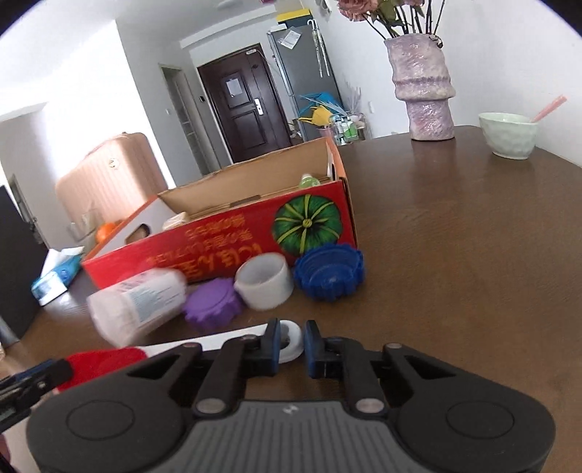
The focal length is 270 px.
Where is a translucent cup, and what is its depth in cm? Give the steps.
Location: (264, 280)
Edge pixels: (238, 293), (290, 271)
Apparent size = sqrt((290 - 238)**2 + (293 - 271)**2) = 56 px
Actual size ~ 4.4 cm
Depth = focal length * actual size / apparent size = 270 * 4.4 / 56 = 21.2 cm
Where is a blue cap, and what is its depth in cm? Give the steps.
Location: (329, 271)
Edge pixels: (296, 284), (363, 260)
Apparent size = sqrt((363 - 296)**2 + (284 - 260)**2) = 71 px
Actual size ~ 5.2 cm
Depth = focal length * actual size / apparent size = 270 * 5.2 / 71 = 19.8 cm
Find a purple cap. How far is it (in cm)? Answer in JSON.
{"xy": [213, 304], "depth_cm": 21.1}
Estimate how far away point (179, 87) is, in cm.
322.7
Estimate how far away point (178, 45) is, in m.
3.086
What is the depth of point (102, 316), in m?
0.180
